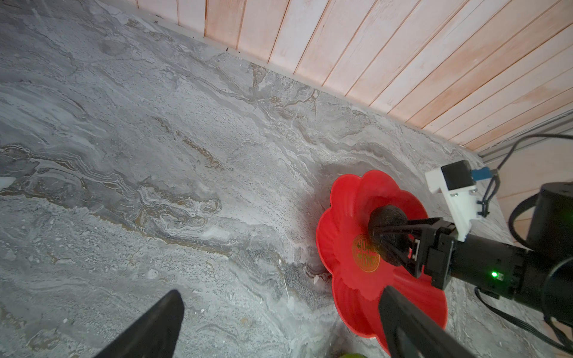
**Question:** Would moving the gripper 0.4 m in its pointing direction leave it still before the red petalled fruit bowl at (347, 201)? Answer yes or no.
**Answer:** No

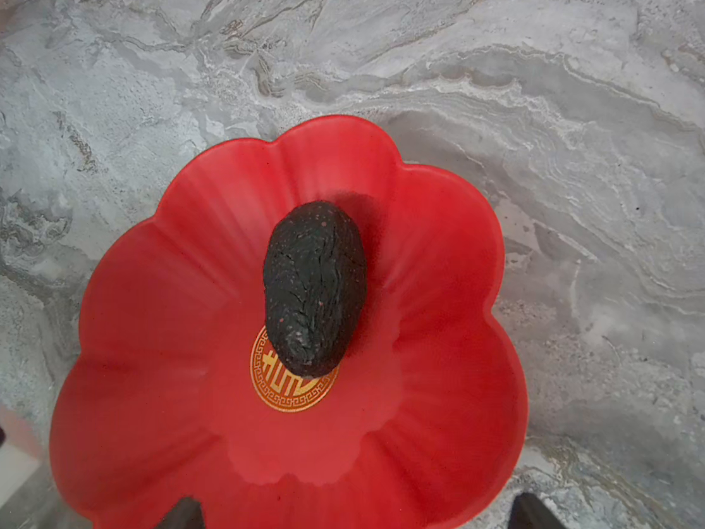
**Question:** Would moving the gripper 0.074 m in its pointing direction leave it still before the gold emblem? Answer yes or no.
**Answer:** Yes

